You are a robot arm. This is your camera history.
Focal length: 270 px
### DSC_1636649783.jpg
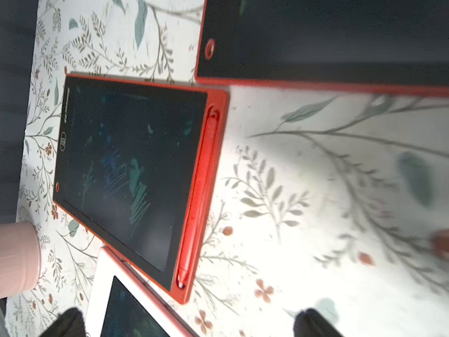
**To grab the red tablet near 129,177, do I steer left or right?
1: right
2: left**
2

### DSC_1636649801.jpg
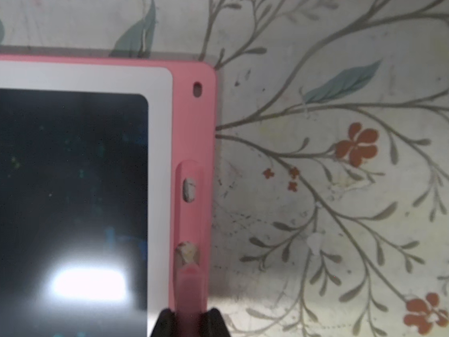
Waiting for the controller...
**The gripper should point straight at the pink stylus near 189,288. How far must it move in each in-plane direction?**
0.002 metres to the left; 0.008 metres up

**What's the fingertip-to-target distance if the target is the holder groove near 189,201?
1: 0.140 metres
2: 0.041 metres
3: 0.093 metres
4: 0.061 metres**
2

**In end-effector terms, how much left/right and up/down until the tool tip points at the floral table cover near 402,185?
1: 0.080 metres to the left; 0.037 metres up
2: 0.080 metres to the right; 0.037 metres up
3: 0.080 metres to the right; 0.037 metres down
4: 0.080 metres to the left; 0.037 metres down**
2

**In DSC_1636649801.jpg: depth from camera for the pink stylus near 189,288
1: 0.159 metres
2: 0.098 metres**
2

